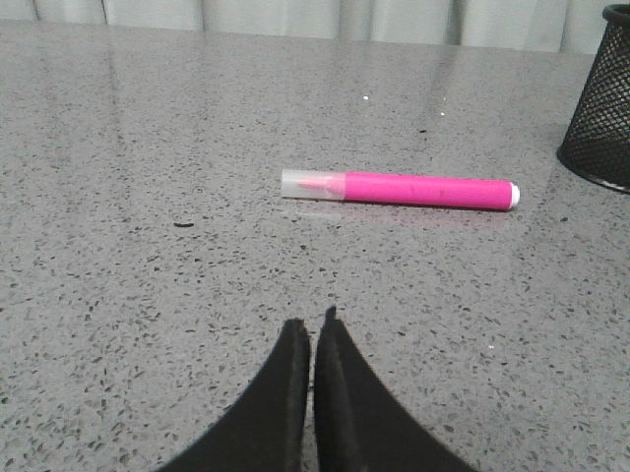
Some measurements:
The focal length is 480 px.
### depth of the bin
293 millimeters

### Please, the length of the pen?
131 millimeters

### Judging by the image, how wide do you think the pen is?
16 millimeters

